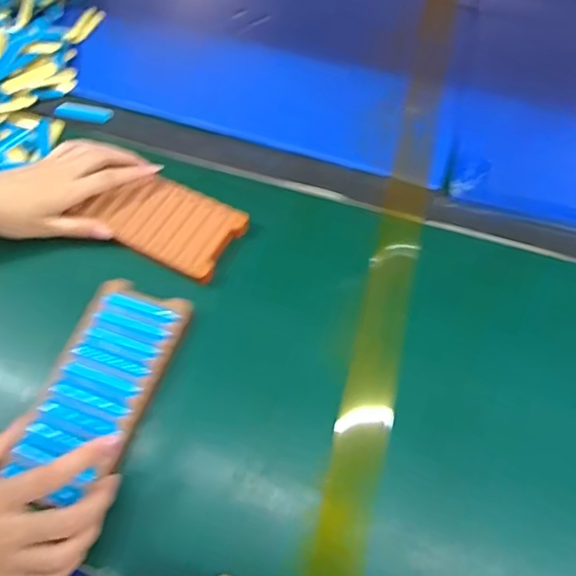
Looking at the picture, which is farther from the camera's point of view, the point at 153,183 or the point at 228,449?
the point at 153,183

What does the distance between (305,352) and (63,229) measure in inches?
9.61

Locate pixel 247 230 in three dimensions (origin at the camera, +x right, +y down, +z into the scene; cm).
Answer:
(-3.7, -5.2, 47.5)

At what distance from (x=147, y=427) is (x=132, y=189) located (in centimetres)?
22.1

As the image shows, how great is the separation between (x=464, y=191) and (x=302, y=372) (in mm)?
232

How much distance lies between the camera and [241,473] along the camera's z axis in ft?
1.284

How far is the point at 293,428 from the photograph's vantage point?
40.3 cm

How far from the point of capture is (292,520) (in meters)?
0.370

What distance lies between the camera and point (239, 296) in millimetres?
448

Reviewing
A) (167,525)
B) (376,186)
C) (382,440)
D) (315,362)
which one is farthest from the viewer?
(376,186)

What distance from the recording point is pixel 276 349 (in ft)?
1.410

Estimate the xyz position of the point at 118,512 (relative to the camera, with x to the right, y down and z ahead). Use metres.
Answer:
(-0.121, 0.159, 0.384)

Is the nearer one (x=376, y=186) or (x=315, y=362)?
(x=315, y=362)

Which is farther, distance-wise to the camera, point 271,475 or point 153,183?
point 153,183

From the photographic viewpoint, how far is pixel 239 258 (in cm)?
46.4

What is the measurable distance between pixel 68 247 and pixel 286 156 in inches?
9.22

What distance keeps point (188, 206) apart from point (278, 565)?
0.298 meters

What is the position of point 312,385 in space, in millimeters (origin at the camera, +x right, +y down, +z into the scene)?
(19, 74, 414)

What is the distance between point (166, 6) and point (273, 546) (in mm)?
653

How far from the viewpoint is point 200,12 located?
26.96 inches

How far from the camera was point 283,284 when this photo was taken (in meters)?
0.452

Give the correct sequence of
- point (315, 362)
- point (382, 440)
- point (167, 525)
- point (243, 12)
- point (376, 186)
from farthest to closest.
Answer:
point (243, 12), point (376, 186), point (315, 362), point (167, 525), point (382, 440)

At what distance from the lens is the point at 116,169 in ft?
1.589
